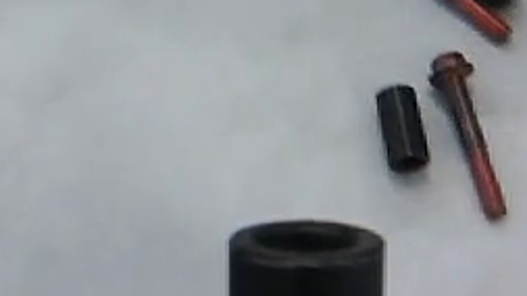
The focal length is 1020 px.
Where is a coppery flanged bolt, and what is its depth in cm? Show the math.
Position in the image: (450, 67)
Opposite edges: (445, 52), (485, 214)
Size in the image = √((485 − 445)² + (214 − 52)²) = 167 px
Actual size ≈ 7.2 cm
Distance = focal length × actual size / size in the image = 1020 × 7.2 / 167 = 44.0 cm
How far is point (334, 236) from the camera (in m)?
0.12
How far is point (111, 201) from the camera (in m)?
0.43
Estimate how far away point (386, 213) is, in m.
0.43
